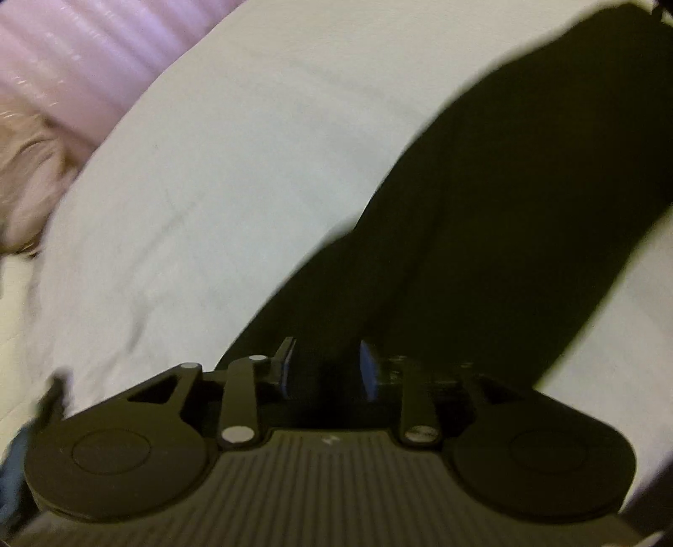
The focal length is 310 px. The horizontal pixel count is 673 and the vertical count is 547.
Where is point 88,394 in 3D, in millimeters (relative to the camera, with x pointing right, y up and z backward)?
(-367, -166, -335)

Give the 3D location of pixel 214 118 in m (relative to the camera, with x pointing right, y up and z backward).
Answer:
(-0.189, 0.255, -0.414)

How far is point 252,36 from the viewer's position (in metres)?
0.508

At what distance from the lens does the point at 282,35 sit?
44.3cm

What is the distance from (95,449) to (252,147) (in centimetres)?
35.2

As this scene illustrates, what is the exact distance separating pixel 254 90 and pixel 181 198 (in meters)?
0.194

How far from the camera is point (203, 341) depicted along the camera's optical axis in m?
0.269

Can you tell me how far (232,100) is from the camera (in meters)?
0.410

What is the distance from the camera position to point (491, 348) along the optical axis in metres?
0.164

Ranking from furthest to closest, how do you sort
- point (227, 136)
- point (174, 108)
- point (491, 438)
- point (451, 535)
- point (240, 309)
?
point (174, 108)
point (227, 136)
point (240, 309)
point (491, 438)
point (451, 535)

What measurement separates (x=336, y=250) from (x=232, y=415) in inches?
6.85

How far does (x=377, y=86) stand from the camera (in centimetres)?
28.8

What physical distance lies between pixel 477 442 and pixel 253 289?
232mm

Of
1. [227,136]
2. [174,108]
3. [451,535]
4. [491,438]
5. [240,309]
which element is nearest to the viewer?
[451,535]

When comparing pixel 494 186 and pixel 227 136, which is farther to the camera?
pixel 227 136

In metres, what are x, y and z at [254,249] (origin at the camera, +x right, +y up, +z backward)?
(-0.074, 0.029, -0.278)

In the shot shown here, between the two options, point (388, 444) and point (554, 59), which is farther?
point (554, 59)

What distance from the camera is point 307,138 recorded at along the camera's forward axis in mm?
300

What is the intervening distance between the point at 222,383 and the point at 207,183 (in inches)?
12.99

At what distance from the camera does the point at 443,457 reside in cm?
5.6

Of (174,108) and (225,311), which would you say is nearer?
(225,311)

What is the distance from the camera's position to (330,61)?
13.44 inches

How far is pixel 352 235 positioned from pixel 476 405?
0.174m
